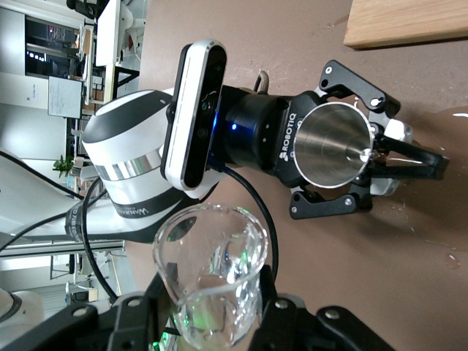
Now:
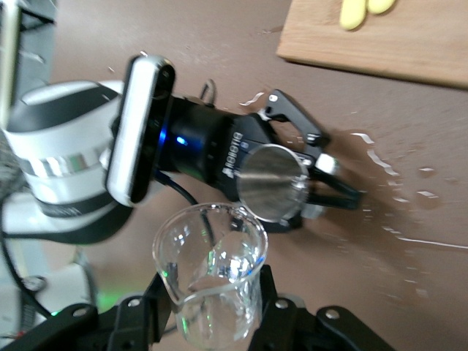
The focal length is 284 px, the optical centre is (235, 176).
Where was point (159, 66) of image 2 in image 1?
[209, 47]
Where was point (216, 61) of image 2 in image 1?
[279, 69]
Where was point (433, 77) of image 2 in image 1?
out of view
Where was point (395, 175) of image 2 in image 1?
out of view
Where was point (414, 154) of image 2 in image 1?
out of view
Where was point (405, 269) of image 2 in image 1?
out of view
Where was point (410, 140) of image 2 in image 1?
out of view
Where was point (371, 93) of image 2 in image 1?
out of view
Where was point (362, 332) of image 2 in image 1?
on the gripper
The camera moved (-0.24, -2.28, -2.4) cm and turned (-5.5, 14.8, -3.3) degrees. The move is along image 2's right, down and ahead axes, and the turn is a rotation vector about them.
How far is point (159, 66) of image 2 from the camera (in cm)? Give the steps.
Same point in image 1: (209, 47)
Lens distortion: small
Without the rotation = (209, 47) rotated by (5.5, -14.8, 3.3) degrees = (137, 0)
Disparity in y = 0 - 66 = -66 px
Pixels from centre = 0 - 176 = -176 px
Depth = (focal length * move down - pixels from centre * move ahead) / disparity = (284 * (-2.28) - (-176) * (-2.4)) / (-66) = (-647.52 - 422.4) / (-66) = -1069.92 / (-66) = 16.2 cm
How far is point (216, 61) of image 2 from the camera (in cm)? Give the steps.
Same point in image 1: (279, 69)
Lens distortion: small
Without the rotation = (279, 69) rotated by (5.5, -14.8, 3.3) degrees = (213, 38)
Disparity in y = 38 - 61 = -23 px
Pixels from centre = 38 - 176 = -138 px
Depth = (focal length * move down - pixels from centre * move ahead) / disparity = (284 * (-2.28) - (-138) * (-2.4)) / (-23) = (-647.52 - 331.2) / (-23) = -978.72 / (-23) = 42.6 cm
